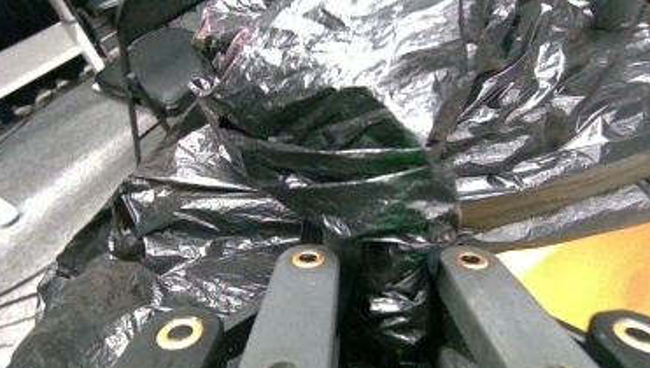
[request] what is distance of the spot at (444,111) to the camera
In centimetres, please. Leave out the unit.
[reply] 7.7
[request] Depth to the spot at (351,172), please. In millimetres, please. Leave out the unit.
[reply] 81
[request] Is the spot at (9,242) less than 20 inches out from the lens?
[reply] no
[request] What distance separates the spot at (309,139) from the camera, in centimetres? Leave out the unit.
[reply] 8.5
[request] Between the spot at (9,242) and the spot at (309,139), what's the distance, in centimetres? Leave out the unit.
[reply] 177.7
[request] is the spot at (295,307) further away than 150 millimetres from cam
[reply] no
